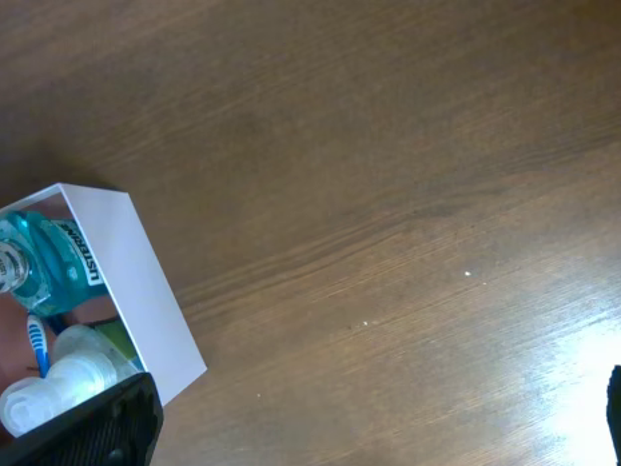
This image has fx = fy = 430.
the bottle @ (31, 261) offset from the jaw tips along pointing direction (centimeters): 18.0
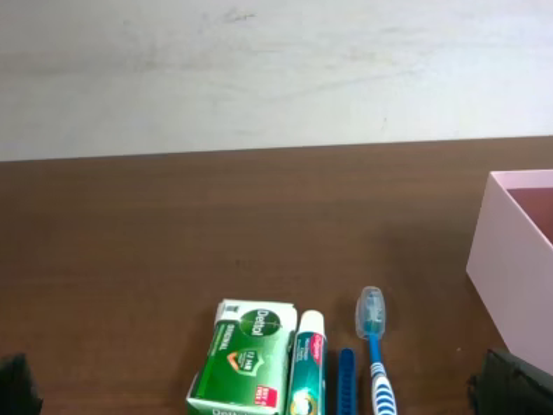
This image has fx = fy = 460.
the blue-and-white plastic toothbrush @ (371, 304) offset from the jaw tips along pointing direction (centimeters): 19.3
